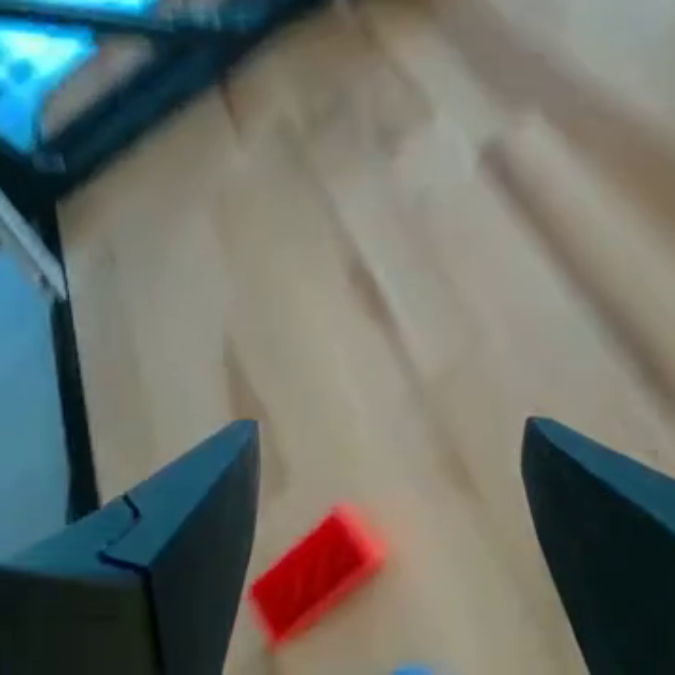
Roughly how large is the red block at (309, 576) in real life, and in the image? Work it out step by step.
True size ≈ 6.7 cm
Edges: (259, 618), (366, 530)
Size in the image = √((366 − 259)² + (618 − 530)²) = 139 px
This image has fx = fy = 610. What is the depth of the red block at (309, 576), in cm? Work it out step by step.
Distance = focal length × true size ÷ size in the image = 610 × 6.7 ÷ 139 = 29.4 cm
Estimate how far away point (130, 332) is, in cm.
44.3
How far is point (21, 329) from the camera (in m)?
0.50
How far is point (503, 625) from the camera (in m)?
0.27
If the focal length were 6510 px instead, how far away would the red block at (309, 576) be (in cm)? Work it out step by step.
Distance = focal length × true size ÷ size in the image = 6510 × 6.7 ÷ 139 = 313.8 cm
